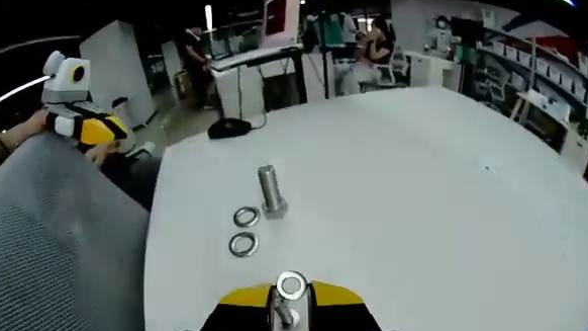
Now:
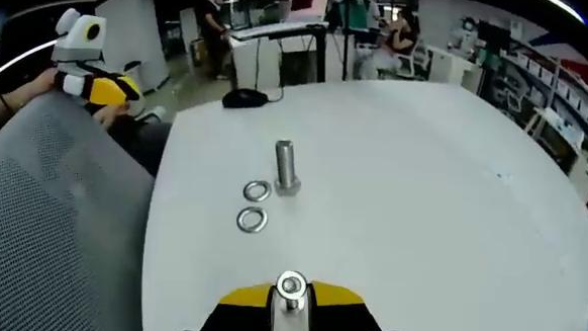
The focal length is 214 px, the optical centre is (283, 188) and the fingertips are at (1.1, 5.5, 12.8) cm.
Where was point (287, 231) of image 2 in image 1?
[278, 250]
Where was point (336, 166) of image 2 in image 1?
[322, 183]
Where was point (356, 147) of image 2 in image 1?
[340, 162]
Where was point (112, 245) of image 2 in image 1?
[113, 279]
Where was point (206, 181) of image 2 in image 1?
[198, 211]
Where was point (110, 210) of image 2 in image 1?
[109, 245]
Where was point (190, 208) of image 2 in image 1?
[184, 237]
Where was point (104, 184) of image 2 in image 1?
[101, 221]
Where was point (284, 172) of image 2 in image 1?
[270, 196]
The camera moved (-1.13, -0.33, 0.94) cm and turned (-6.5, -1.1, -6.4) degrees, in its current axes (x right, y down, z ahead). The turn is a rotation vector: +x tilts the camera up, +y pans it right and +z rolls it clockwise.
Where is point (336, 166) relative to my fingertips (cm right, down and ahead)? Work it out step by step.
Match in image 1: (322, 183)
Lens distortion: small
Corrected for the turn = (322, 183) rotated by (6.5, 1.1, 6.4) degrees = (328, 163)
Shift in x = 328 − 336 = -8 px, too small to triangulate
Depth ≈ 29.6 cm
Right of the camera ≈ 7.6 cm
Down from the camera ≈ -3.0 cm
From the fingertips = (right, down, depth) − fingertips = (7.6, -3.0, 29.6) − (1.1, 5.5, 12.8) = (6.5, -8.5, 16.8) cm
Would closing now pinch that exact spot? no
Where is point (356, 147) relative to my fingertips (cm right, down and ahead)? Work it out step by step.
Match in image 1: (340, 162)
Lens distortion: small
Corrected for the turn = (340, 162) rotated by (6.5, 1.1, 6.4) degrees = (350, 144)
Shift in x = 350 − 356 = -6 px, too small to triangulate
Depth ≈ 32.8 cm
Right of the camera ≈ 11.7 cm
Down from the camera ≈ -6.6 cm
From the fingertips = (right, down, depth) − fingertips = (11.7, -6.6, 32.8) − (1.1, 5.5, 12.8) = (10.6, -12.1, 20.0) cm
Would closing now pinch that exact spot? no
